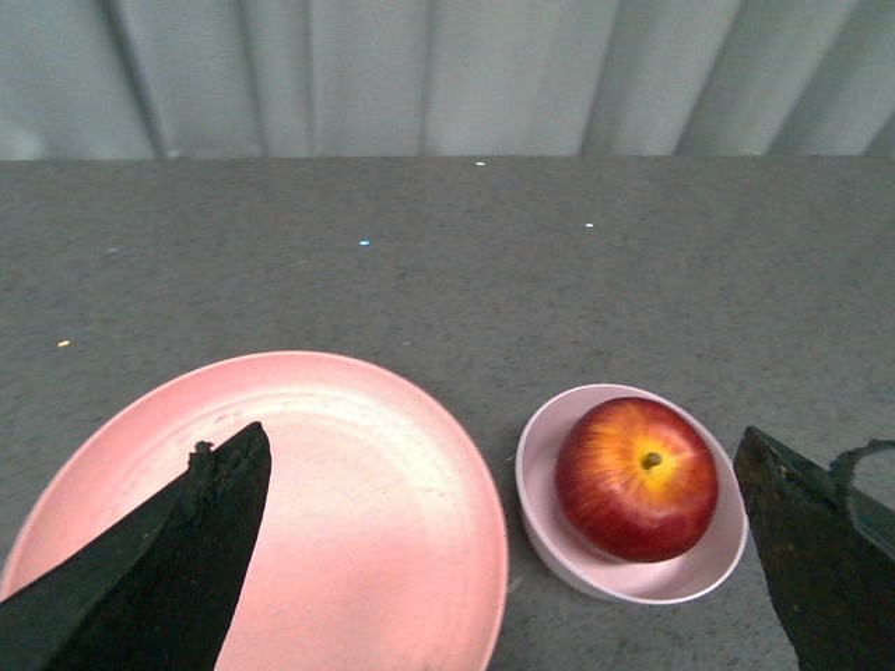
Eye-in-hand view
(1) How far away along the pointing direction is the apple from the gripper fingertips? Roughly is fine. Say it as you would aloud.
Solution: one hundred seventeen millimetres
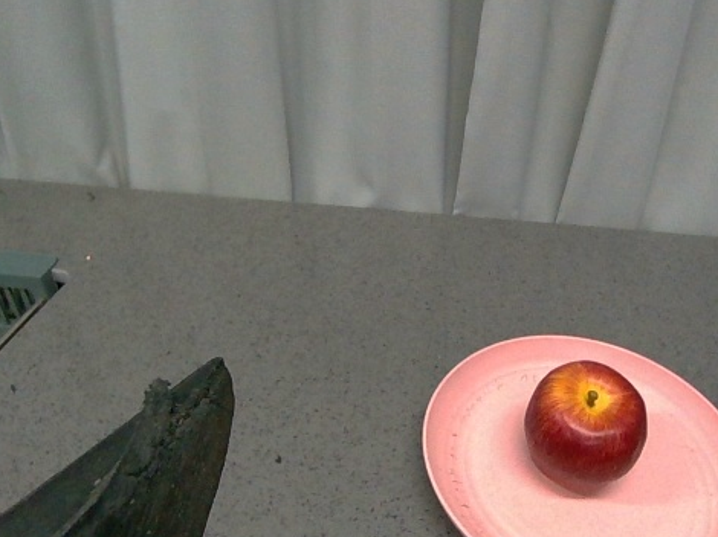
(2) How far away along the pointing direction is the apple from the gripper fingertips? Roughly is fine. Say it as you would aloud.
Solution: two hundred eleven millimetres
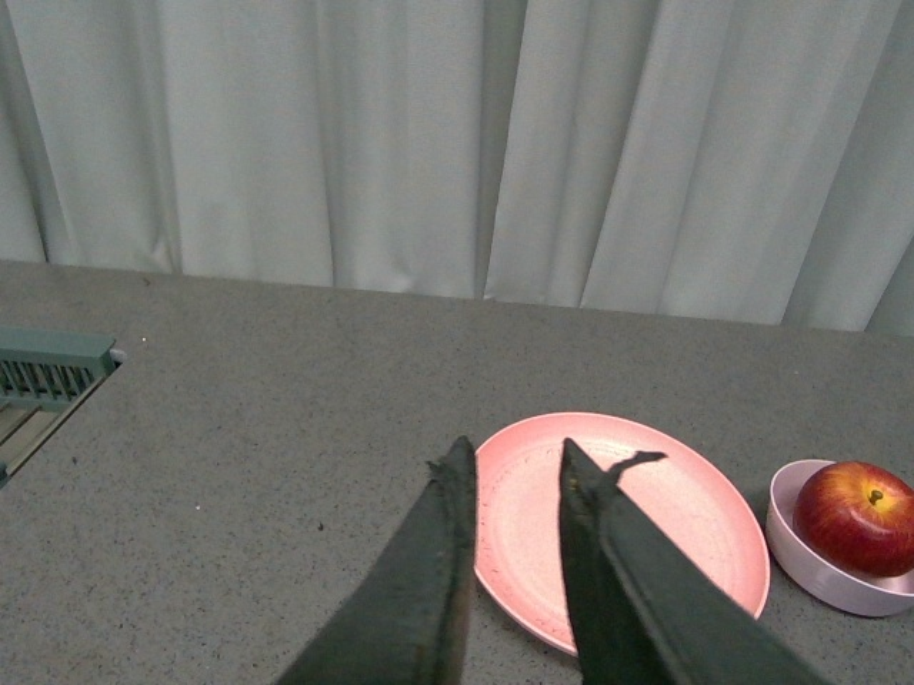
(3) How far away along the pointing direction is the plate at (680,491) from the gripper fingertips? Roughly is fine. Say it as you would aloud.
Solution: two hundred sixty-nine millimetres
